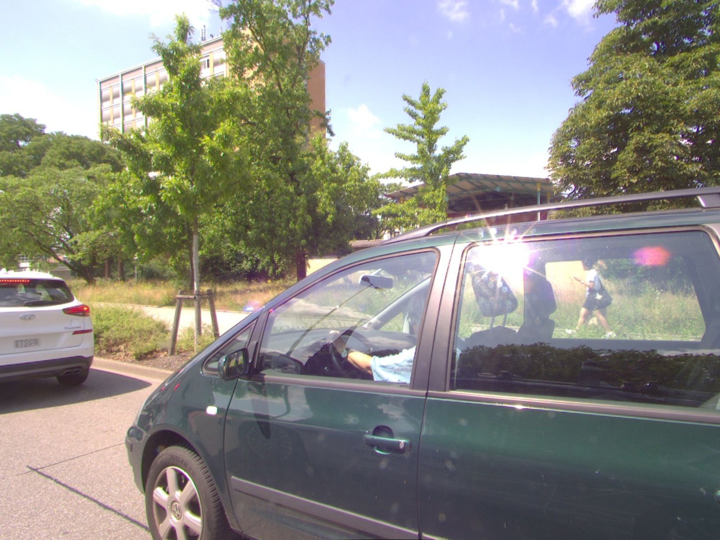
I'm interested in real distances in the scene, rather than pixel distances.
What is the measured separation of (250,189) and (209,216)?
1.09 metres

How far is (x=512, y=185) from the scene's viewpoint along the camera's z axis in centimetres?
4399

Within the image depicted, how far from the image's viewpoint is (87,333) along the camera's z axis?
630 centimetres

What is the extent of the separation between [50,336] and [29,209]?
2682 centimetres

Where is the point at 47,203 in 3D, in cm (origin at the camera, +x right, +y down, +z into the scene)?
(-1849, -376, 2751)

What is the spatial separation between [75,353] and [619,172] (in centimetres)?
1342

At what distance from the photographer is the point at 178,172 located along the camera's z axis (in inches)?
311

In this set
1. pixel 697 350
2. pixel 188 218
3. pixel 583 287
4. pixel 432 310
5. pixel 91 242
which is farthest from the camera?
pixel 91 242

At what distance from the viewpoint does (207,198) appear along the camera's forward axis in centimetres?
819

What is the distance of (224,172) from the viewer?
764 cm

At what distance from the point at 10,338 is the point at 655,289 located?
673cm

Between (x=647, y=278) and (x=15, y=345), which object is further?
(x=15, y=345)

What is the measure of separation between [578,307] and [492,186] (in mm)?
48415

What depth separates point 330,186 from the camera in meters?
17.5

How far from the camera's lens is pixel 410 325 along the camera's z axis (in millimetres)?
3375

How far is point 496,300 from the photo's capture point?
1689 mm

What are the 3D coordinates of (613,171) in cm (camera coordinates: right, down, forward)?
(768, -287, 1299)

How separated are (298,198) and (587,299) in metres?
18.8

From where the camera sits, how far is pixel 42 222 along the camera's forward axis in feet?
93.3

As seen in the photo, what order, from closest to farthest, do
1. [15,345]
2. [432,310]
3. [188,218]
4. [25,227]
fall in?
[432,310], [15,345], [188,218], [25,227]

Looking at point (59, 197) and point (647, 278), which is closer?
point (647, 278)

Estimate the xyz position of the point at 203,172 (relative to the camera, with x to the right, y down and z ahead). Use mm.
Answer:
(-2649, -1593, 7730)

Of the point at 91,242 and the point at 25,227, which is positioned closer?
the point at 91,242
